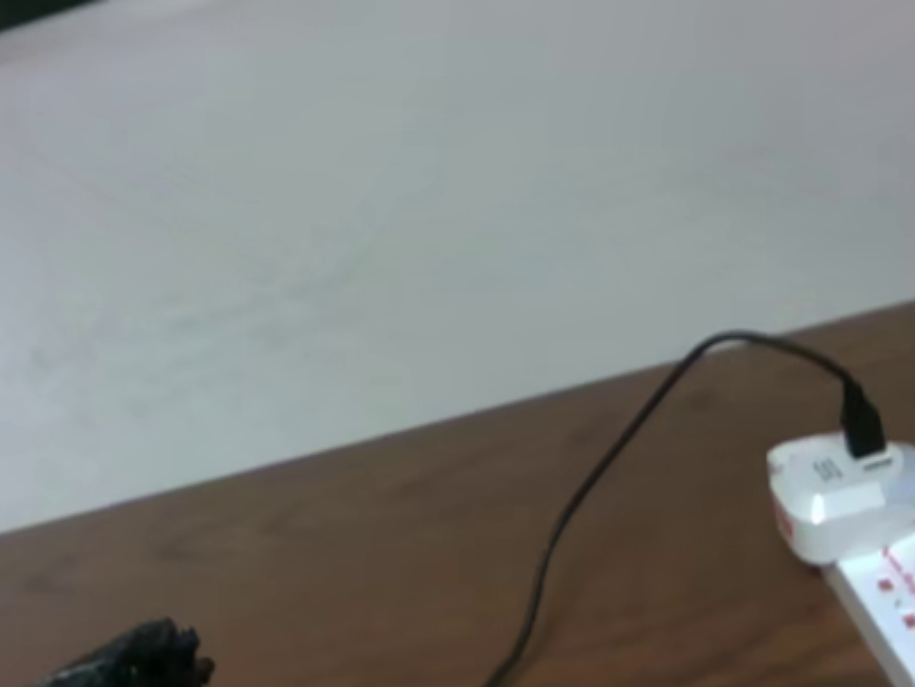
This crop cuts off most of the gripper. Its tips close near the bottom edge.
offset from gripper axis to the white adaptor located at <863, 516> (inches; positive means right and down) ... [+5.5, +4.2]
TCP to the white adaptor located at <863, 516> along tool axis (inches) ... 7.9
